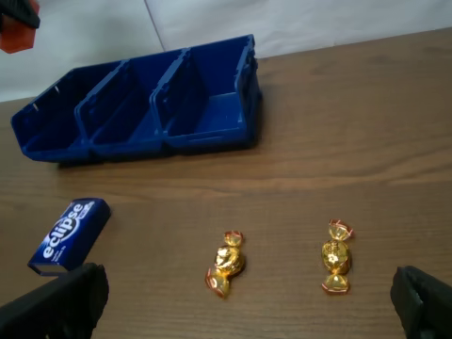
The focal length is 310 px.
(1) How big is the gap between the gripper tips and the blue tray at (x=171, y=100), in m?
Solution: About 0.310m from the blue tray at (x=171, y=100).
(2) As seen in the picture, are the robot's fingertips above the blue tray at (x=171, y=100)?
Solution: No.
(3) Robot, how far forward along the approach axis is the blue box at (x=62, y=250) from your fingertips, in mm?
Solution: The blue box at (x=62, y=250): 131mm.
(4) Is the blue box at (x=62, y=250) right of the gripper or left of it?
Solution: Should be left.
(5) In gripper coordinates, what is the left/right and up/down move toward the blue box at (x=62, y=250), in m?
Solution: Move 0.172m to the left and 0.117m down.
